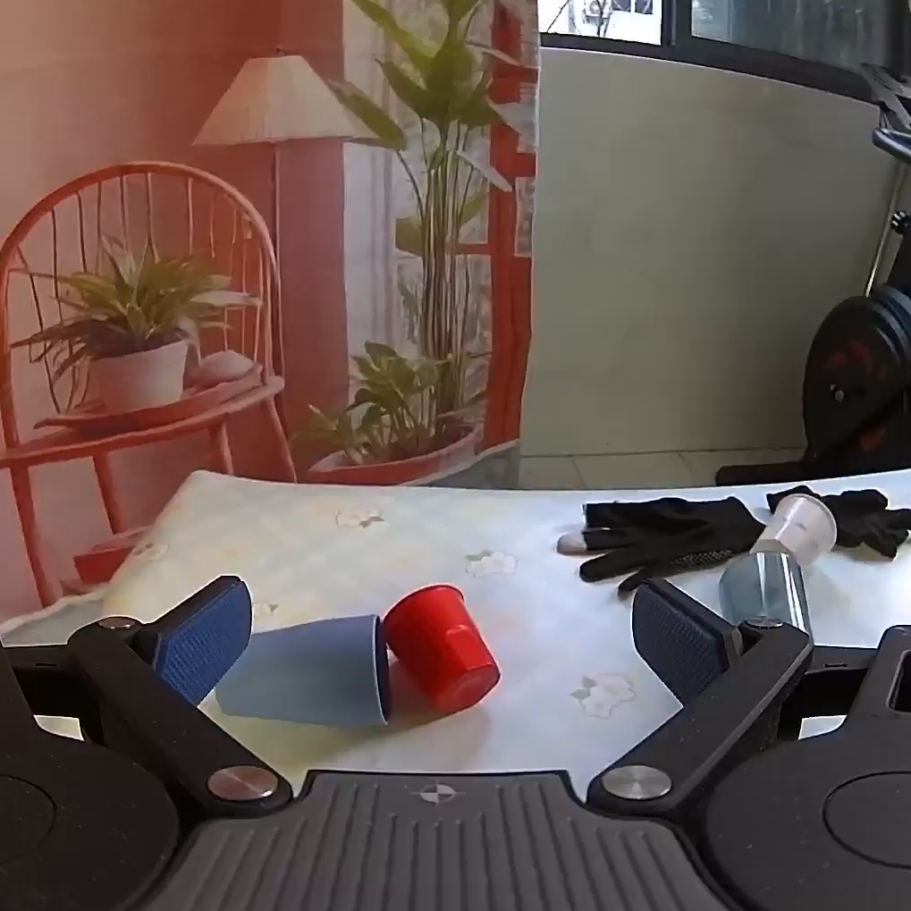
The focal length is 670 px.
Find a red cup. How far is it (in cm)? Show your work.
Location: (434, 636)
Edge pixels: (405, 667), (478, 631)
Size in pixels = √((478 - 405)² + (667 - 631)²) = 81 px
Real size ≈ 5.3 cm
Depth = focal length · real size / size in pixels = 670 · 5.3 / 81 = 43.8 cm
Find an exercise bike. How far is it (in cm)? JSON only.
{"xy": [890, 399], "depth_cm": 116.5}
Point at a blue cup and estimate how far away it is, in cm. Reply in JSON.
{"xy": [309, 673], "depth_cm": 37.6}
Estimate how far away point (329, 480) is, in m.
1.126
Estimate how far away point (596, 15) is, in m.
1.350
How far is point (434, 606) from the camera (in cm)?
42.5
